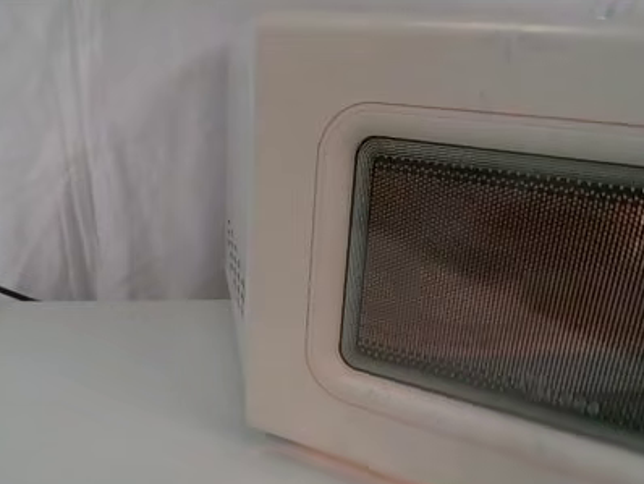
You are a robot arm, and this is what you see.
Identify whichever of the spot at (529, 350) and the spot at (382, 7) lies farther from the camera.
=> The spot at (382, 7)
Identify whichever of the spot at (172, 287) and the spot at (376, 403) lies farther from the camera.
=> The spot at (172, 287)
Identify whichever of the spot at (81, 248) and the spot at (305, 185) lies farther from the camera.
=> The spot at (81, 248)
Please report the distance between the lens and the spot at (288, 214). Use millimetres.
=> ~345mm
